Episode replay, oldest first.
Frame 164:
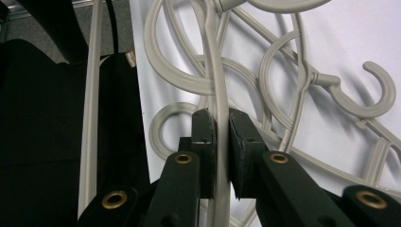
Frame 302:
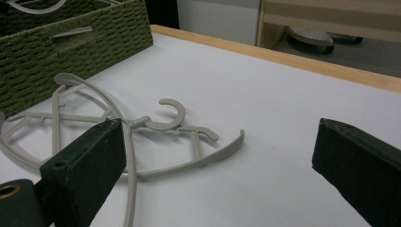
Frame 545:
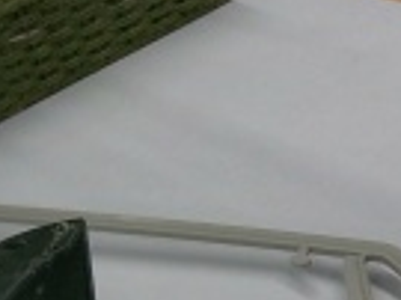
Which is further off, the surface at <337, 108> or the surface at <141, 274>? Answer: surface at <337, 108>
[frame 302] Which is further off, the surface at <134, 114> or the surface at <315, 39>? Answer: surface at <315, 39>
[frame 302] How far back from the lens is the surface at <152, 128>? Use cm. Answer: 29.4
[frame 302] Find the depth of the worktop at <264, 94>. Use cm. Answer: 36.4
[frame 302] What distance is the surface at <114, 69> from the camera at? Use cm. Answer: 47.6
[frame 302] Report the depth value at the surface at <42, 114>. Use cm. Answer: 34.8
